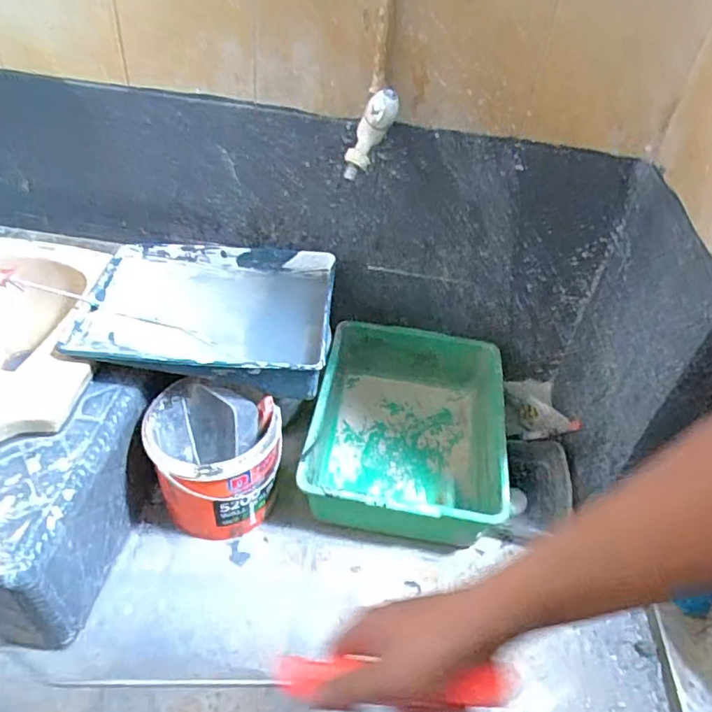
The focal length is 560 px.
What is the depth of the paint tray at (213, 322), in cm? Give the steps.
Edge pixels: (73, 318), (330, 337)
True span ≈ 39.7 cm
Span in pixels = √((330 − 73)² + (337 − 318)²) = 258 px
Distance from the camera = focal length × true span / span in pixels = 560 × 39.7 / 258 = 86.2 cm
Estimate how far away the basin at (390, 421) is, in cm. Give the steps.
Edge pixels: (402, 326), (402, 537)
True span ≈ 36.4 cm
Span in pixels = 537 − 326 = 211 px
Distance from the camera = focal length × true span / span in pixels = 560 × 36.4 / 211 = 96.6 cm
